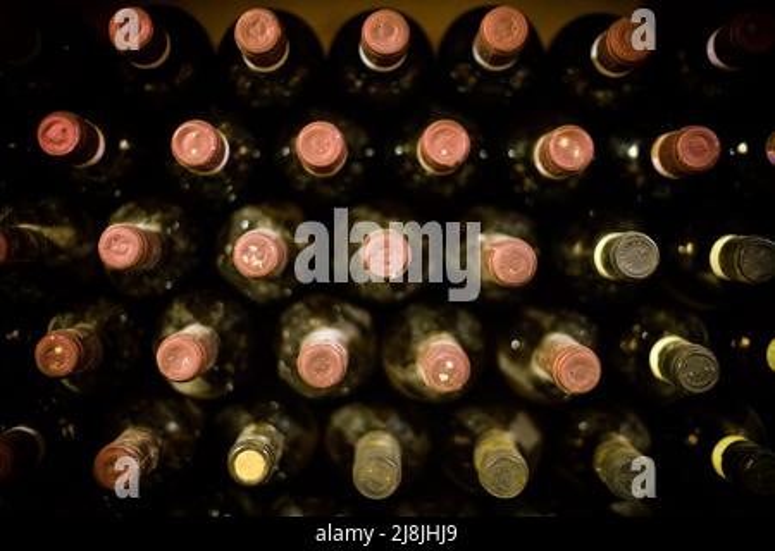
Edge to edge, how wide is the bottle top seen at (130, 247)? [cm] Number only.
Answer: 2.8
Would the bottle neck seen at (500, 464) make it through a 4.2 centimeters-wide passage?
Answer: Yes
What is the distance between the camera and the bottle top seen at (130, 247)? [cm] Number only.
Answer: 46.5
